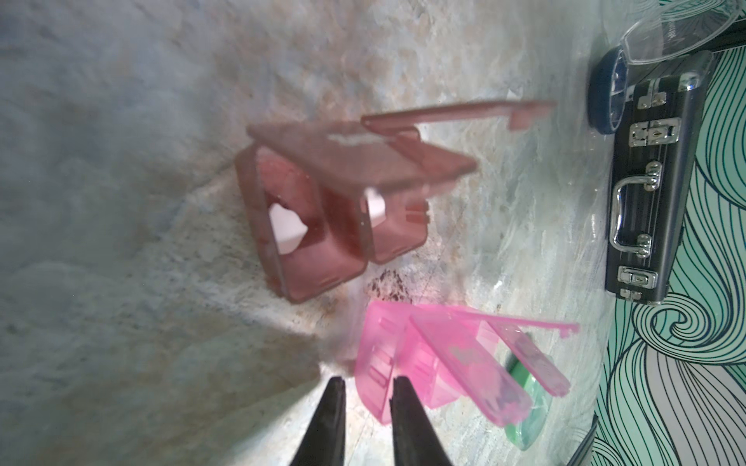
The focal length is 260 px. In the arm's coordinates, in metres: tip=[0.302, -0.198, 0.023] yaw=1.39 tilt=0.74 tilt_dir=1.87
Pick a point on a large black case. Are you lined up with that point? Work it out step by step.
Large black case: at (664, 107)
Spot straight below the gripper: (342, 360)
Error right in the image ~ 0.407 m
Error up in the image ~ 0.154 m
Image right, in the arm's axes = (cos(yaw), sin(yaw)) = (cos(1.39), sin(1.39)) = (0.180, 0.984)
Image up, in the arm's axes = (-sin(yaw), cos(yaw)) = (-0.984, 0.180)
Move = error right * image right + error up * image up = 0.407 * (0.180, 0.984) + 0.154 * (-0.984, 0.180) = (-0.078, 0.428) m
New position = tip + move = (0.302, -0.198) + (-0.078, 0.428) = (0.224, 0.230) m
Length of the move = sqrt((-0.078)**2 + 0.428**2) = 0.435 m
Lined up (within 0.02 m)? 0.435 >= 0.02, so no
